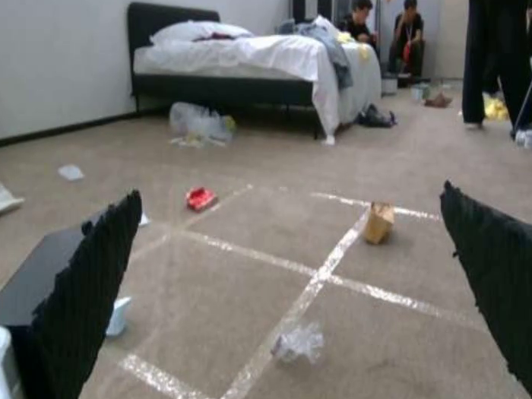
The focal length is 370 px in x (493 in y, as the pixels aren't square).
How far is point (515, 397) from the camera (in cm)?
74.1
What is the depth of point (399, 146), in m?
2.592
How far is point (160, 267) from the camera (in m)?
1.209
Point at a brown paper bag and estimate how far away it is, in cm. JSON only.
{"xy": [381, 223], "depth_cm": 130.5}
